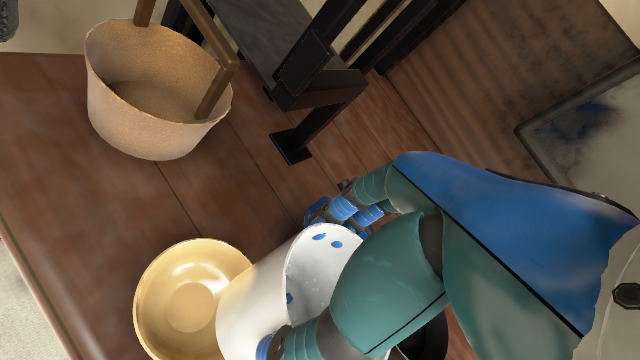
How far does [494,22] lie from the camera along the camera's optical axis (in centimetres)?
86.5

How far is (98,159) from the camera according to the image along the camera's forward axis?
0.32 metres

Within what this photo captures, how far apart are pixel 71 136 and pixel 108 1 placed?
83.2 cm

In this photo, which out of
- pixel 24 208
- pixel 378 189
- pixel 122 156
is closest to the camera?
pixel 378 189

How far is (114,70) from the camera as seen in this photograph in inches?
14.09

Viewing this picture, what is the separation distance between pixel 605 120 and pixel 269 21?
0.81 meters

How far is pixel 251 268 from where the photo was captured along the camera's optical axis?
0.19 m

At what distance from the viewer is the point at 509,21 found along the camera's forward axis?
0.84m

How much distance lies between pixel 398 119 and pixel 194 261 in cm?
82.4

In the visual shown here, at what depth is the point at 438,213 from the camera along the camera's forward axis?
85 millimetres

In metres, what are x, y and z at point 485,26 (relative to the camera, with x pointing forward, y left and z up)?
(0.879, -0.509, 0.472)

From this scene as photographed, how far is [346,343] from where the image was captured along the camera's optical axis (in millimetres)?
90

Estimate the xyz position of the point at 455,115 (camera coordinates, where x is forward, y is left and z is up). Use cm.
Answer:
(99.9, -47.3, 22.5)

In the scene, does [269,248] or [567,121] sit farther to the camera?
[567,121]

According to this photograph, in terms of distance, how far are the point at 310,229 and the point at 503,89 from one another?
98.9 cm

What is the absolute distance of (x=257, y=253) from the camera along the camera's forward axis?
0.39 metres

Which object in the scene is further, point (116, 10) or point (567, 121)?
point (116, 10)

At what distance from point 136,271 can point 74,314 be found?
5.5 centimetres

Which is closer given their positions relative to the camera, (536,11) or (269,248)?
(269,248)

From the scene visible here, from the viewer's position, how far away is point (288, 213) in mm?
456

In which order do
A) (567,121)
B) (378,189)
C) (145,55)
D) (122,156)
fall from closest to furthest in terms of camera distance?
(378,189)
(122,156)
(145,55)
(567,121)

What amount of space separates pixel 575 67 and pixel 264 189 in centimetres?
93.1

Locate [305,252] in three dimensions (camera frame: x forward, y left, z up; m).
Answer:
(0.213, 0.011, -0.054)
